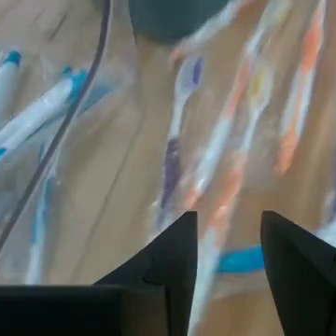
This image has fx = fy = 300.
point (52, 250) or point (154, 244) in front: point (154, 244)
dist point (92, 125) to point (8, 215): 72 millimeters
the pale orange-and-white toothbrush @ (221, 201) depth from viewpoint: 177 millimeters
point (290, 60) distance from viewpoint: 208 millimeters
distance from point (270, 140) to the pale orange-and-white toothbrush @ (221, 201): 52 millimeters
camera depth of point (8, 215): 186 millimeters
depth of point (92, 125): 205 millimeters
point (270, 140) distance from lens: 187 millimeters
